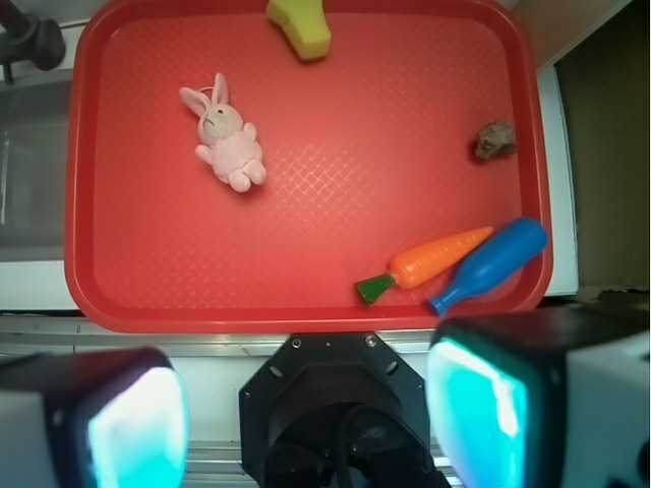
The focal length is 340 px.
the surface at column 279, row 104 depth (from camera) ... 29.4cm
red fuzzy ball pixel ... Can't see any red fuzzy ball
the surface at column 404, row 63 range from camera ... 29.7cm
the surface at column 170, row 309 ↔ the pink bunny at column 229, row 137 distance ... 15.0cm
